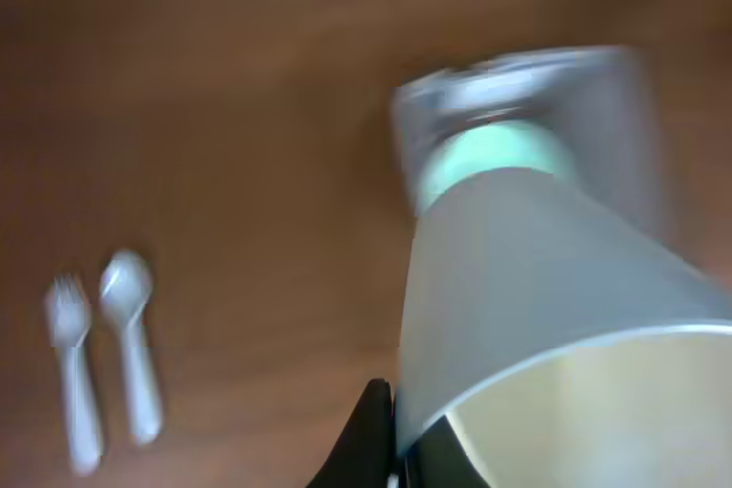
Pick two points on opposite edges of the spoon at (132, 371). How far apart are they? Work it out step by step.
Actual size ≈ 16.9 cm
Endpoints: (122, 251), (138, 443)
Apparent size = √((138 − 122)² + (443 − 251)²) = 193 px
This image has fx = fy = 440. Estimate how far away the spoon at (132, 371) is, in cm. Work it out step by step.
Distance = focal length × actual size / apparent size = 440 × 16.9 / 193 = 38.5 cm
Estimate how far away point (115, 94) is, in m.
0.38
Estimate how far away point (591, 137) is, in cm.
42.8
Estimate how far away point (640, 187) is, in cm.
44.3
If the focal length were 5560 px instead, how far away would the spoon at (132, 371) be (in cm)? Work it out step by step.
Distance = focal length × actual size / apparent size = 5560 × 16.9 / 193 = 486.9 cm
